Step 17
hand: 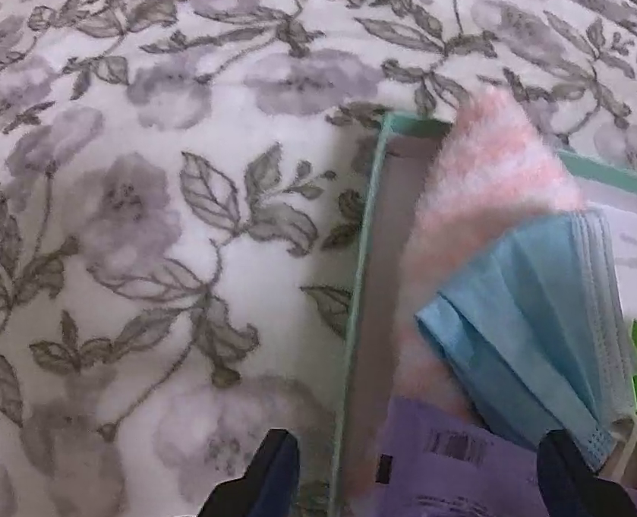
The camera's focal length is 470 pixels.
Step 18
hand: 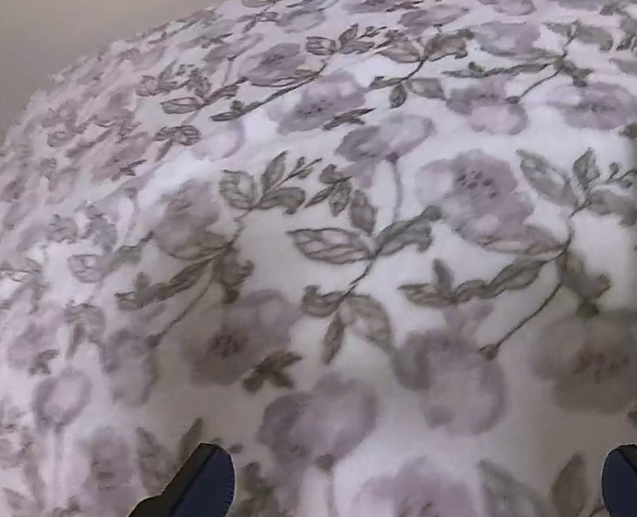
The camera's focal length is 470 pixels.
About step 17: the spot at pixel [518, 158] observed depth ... 6.7 inches
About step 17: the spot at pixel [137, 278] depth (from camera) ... 8.2 inches
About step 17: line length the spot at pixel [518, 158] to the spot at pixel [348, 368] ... 4.1 inches
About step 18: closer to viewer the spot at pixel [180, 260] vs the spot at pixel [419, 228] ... the spot at pixel [419, 228]
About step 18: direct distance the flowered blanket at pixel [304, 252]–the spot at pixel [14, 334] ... 11.1 inches
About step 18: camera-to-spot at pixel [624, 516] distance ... 3.1 inches
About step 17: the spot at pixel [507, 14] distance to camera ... 11.7 inches
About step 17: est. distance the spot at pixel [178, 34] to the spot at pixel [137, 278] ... 6.8 inches
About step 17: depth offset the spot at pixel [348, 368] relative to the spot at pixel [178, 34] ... -4.6 inches
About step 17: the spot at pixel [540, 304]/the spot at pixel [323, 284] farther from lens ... the spot at pixel [323, 284]
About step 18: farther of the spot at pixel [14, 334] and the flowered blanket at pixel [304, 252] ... the spot at pixel [14, 334]
